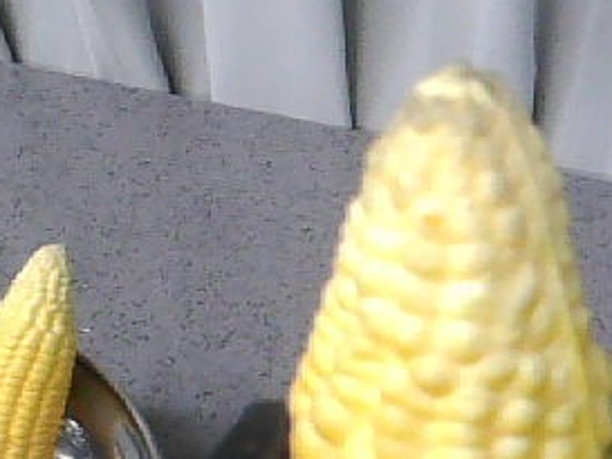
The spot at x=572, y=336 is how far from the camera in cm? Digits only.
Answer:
10.1
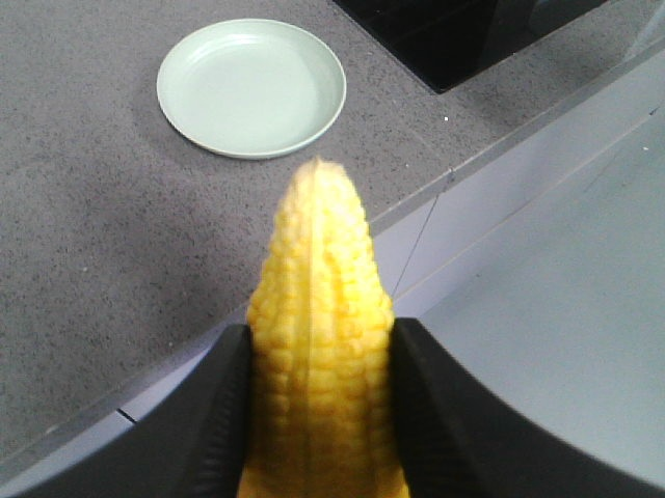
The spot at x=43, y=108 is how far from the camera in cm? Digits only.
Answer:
54.1
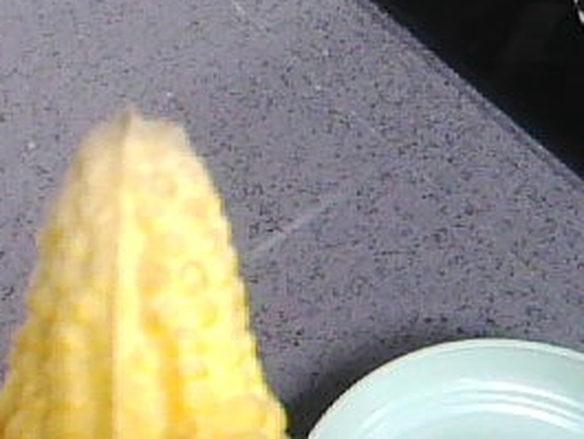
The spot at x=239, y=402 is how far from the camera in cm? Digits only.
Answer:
10.8
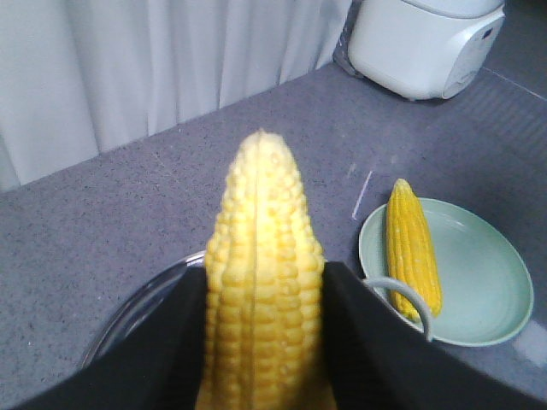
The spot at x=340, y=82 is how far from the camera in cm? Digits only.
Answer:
76.1
